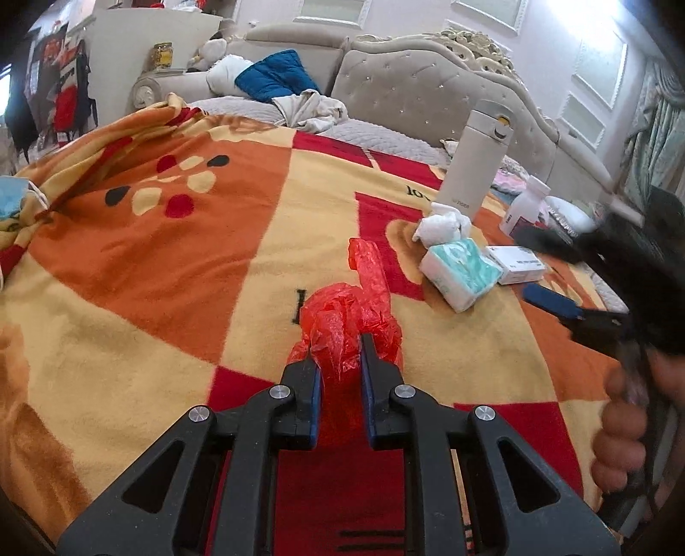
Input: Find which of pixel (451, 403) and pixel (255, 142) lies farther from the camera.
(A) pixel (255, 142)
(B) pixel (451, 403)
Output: (A)
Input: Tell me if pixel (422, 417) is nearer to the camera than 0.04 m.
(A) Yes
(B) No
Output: (B)
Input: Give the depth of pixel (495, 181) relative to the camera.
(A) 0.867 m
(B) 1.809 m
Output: (A)
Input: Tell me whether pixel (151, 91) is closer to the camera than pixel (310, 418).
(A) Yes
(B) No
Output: (B)
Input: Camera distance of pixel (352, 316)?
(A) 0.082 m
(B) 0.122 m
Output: (B)
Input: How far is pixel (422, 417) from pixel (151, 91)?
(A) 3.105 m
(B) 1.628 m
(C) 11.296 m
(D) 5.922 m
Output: (B)
